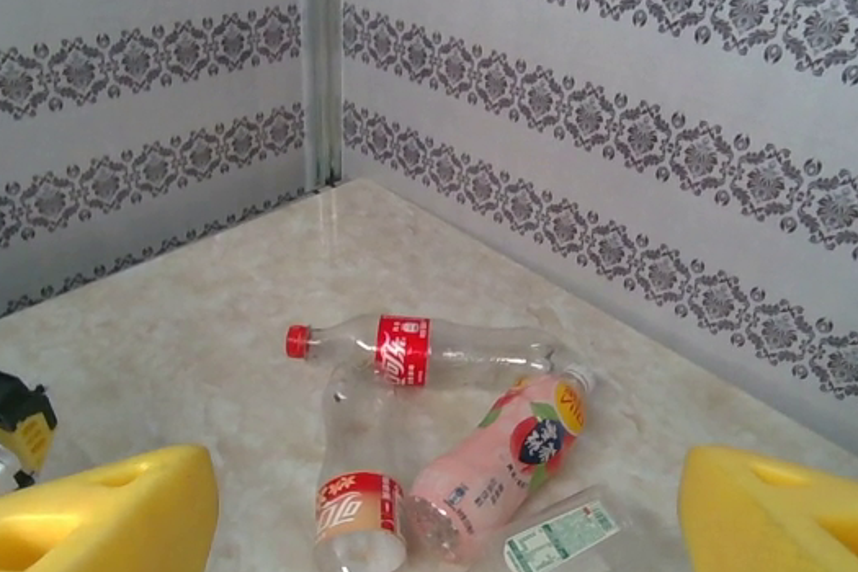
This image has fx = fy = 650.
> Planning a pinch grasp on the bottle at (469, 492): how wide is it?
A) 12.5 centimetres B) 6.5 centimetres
B
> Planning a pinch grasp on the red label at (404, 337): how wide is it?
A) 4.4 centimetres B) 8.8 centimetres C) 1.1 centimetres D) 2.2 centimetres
A
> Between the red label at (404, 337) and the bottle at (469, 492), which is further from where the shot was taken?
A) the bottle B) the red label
B
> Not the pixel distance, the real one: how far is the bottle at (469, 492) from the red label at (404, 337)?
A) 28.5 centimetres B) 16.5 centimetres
B
